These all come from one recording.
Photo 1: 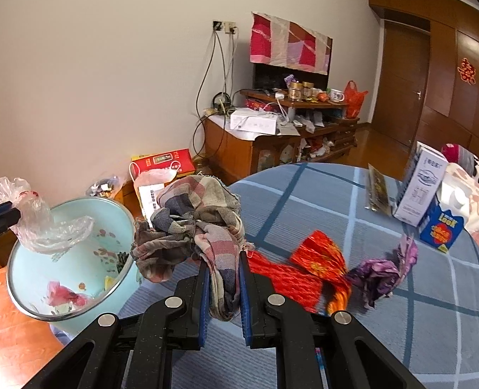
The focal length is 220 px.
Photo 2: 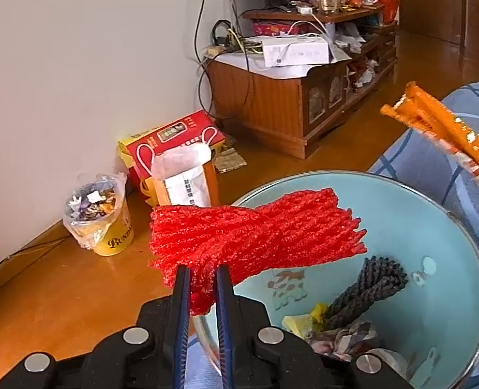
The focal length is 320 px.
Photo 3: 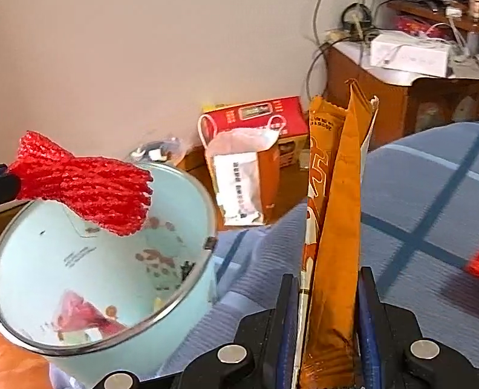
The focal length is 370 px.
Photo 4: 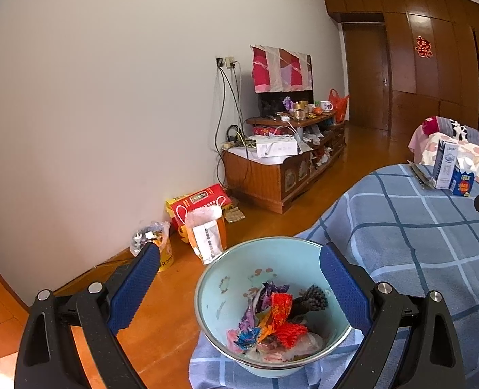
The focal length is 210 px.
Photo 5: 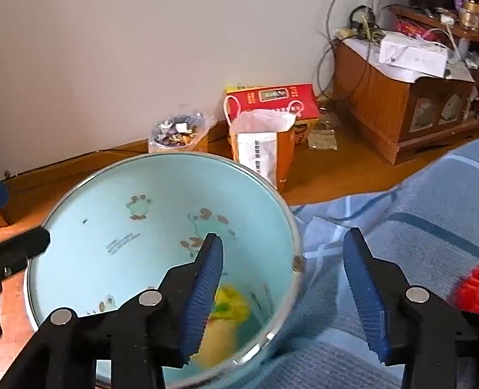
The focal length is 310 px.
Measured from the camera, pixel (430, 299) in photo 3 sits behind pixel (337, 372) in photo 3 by 0.11 m.
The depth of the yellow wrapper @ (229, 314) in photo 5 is 0.38 m.
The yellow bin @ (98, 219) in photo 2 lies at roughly 0.93 m from the camera.
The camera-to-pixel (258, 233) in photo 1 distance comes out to 0.26 m.
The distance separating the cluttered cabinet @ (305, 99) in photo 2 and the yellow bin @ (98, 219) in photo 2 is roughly 0.86 m.
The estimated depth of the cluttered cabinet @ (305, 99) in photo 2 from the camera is 1.19 m.
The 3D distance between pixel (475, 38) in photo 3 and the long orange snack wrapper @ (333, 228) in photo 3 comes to 1.31 m.
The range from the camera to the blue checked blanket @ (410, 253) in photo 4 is 0.24 m.
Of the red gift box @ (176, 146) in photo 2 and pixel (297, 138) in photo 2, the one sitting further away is pixel (297, 138) in photo 2.
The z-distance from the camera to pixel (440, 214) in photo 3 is 0.25 m.
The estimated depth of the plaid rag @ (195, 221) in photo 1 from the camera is 0.13 m.
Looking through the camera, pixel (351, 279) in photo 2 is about 0.35 m away.
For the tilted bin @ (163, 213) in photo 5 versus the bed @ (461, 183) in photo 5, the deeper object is the tilted bin.
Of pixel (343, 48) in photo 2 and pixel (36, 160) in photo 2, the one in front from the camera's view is pixel (36, 160) in photo 2.
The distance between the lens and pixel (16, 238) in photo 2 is 0.96 m.
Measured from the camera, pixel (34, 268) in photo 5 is 0.21 m away.
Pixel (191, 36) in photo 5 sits 1.09 m from the camera.
